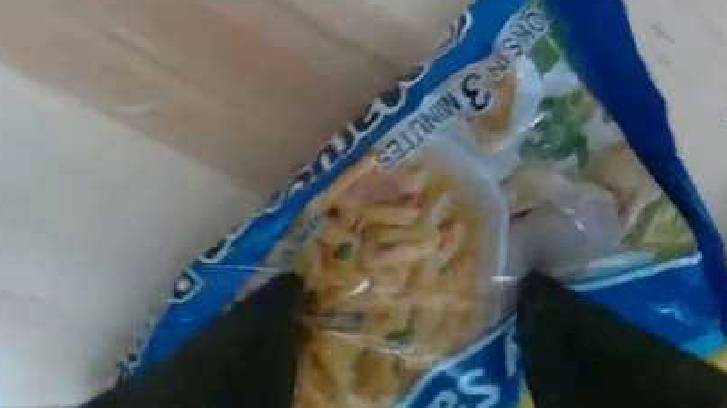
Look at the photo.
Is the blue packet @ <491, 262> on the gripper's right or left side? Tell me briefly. Should be right.
